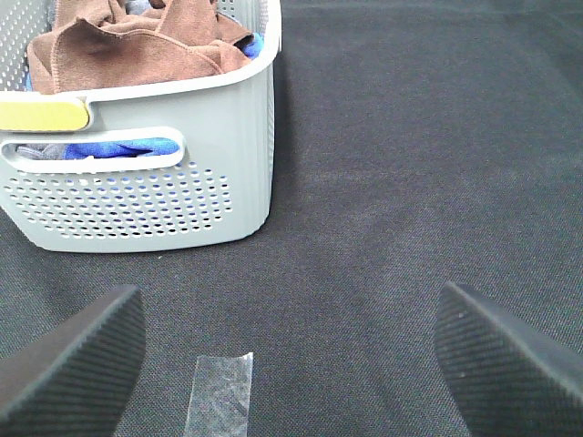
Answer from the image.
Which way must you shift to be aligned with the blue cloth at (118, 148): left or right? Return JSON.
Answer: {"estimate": "left"}
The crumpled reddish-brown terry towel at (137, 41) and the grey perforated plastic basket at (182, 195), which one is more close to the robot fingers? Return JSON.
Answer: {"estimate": "grey perforated plastic basket"}
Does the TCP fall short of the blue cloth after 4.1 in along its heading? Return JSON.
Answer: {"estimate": true}
